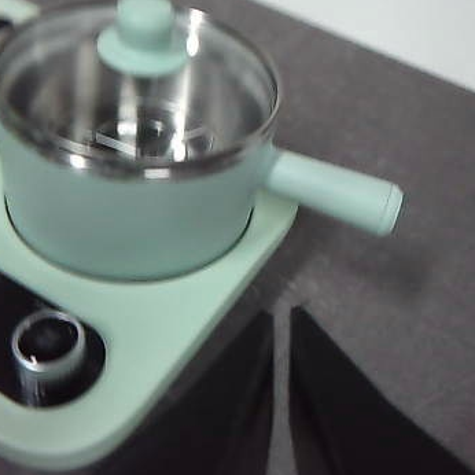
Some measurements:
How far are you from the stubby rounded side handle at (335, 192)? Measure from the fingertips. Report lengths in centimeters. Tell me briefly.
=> Distance is 23.2 cm.
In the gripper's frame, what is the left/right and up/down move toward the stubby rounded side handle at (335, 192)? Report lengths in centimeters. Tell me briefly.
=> Move 3.2 cm right and 6.1 cm down.
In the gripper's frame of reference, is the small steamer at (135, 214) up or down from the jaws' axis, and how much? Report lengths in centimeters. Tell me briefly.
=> Shift 5.7 cm down.
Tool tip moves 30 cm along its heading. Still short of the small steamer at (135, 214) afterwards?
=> no
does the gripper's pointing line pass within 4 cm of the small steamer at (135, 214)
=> no
